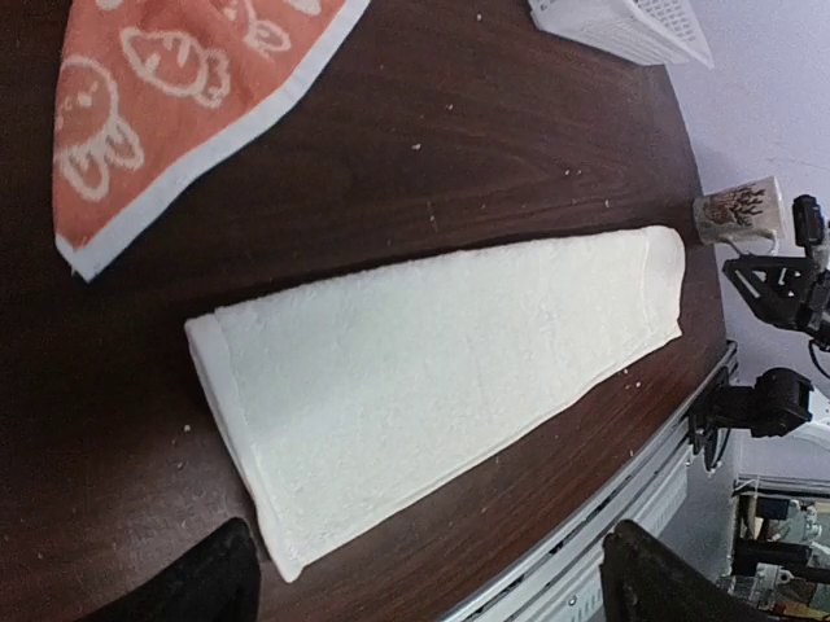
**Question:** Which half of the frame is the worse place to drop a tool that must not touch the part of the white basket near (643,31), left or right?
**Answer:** right

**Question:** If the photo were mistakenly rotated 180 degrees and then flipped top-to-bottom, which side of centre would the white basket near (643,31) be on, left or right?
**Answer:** left

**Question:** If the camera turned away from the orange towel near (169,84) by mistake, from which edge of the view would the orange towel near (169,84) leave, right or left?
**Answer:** left

